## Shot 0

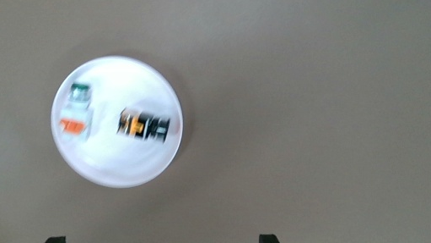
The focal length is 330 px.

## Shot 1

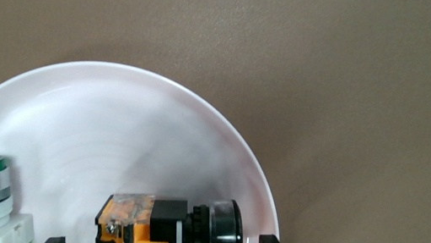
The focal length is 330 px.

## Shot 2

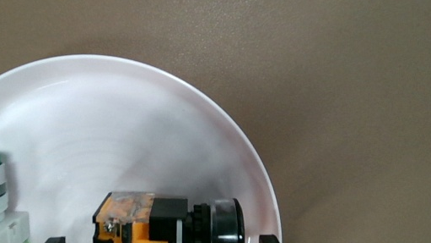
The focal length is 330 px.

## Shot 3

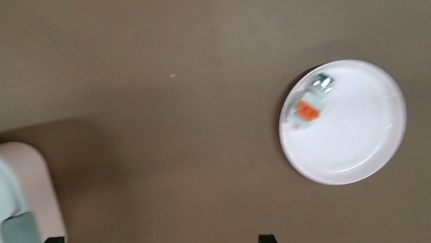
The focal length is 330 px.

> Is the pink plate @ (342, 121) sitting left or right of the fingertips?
right
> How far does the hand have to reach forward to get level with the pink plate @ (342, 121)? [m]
0.334
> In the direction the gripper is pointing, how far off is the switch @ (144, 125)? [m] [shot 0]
0.282
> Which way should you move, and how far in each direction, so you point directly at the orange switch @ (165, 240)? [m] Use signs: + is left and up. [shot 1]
-0.002, 0.007
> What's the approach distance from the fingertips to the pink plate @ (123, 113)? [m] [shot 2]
0.013
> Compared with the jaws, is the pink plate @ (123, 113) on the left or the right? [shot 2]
left
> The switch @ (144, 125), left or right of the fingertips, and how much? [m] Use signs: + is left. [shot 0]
0.040
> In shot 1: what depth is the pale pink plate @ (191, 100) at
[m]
0.165
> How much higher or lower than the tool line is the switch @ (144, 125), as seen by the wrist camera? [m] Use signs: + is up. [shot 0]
0.023
